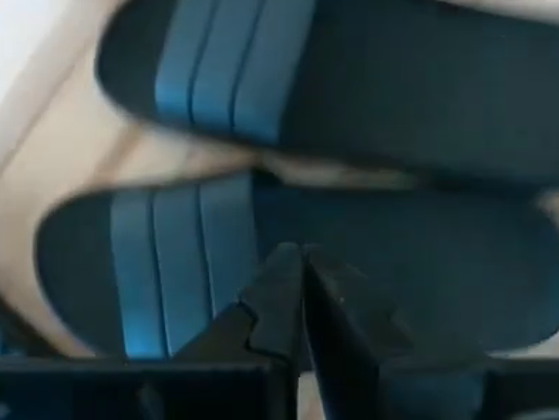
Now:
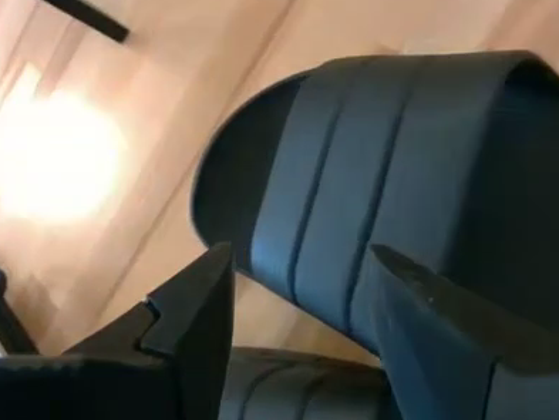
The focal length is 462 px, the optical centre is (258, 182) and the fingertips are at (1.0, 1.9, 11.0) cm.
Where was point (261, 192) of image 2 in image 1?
[158, 55]
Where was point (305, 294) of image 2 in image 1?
[200, 112]
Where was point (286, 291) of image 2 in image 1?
[185, 115]
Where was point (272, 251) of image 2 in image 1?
[172, 86]
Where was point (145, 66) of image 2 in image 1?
out of view
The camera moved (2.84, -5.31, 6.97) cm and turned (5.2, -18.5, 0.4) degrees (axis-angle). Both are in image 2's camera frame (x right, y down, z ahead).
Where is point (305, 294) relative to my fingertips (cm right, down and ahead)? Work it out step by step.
In image 1: (200, 112)
Lens distortion: small
Corrected for the turn = (200, 112) rotated by (-5.2, 18.5, -0.4) degrees = (350, 154)
Disparity in y = 154 − 294 = -140 px
Pixels from centre = 154 − 182 = -28 px
Depth = (focal length × move down − pixels from centre × move ahead) / disparity = (462 × (-5.31) − (-28) × 6.97) / (-140) = (-2453.22 − (-195.16)) / (-140) = -2258.06 / (-140) = 16.1 cm
Right of the camera = (x − centre x) × depth / focal length = (305 − 258) × 16.1 / 462 = 1.6 cm
Down from the camera = (y − centre y) × depth / focal length = (294 − 182) × 16.1 / 462 = 3.9 cm
From the fingertips = (right, down, depth) − fingertips = (1.6, 3.9, 16.1) − (1.0, 1.9, 11.0) = (0.6, 2.0, 5.1) cm
Would the fingertips close on that exact spot? no
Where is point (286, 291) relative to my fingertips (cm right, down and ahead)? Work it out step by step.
In image 1: (185, 115)
Lens distortion: small
Corrected for the turn = (185, 115) rotated by (-5.2, 18.5, -0.4) degrees = (335, 158)
Disparity in y = 158 − 291 = -133 px
Pixels from centre = 158 − 182 = -24 px
Depth = (focal length × move down − pixels from centre × move ahead) / disparity = (462 × (-5.31) − (-24) × 6.97) / (-133) = (-2453.22 − (-167.28)) / (-133) = -2285.94 / (-133) = 17.2 cm
Right of the camera = (x − centre x) × depth / focal length = (286 − 258) × 17.2 / 462 = 1.0 cm
Down from the camera = (y − centre y) × depth / focal length = (291 − 182) × 17.2 / 462 = 4.1 cm
From the fingertips = (right, down, depth) − fingertips = (1.0, 4.1, 17.2) − (1.0, 1.9, 11.0) = (0.0, 2.2, 6.2) cm
Would the fingertips close on that exact spot? no
